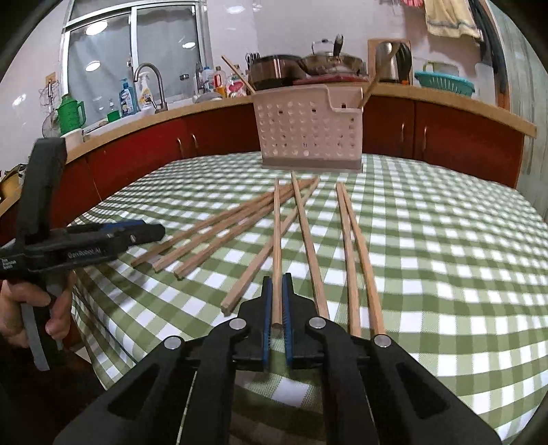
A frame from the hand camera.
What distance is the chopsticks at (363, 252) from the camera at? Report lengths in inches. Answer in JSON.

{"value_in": 6.2}

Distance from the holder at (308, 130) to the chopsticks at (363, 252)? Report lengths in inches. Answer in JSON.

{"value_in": 9.1}

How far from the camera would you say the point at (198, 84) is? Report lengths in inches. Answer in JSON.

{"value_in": 41.6}

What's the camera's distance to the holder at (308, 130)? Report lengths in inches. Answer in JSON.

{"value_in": 12.0}

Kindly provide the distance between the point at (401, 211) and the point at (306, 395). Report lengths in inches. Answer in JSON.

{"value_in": 8.4}

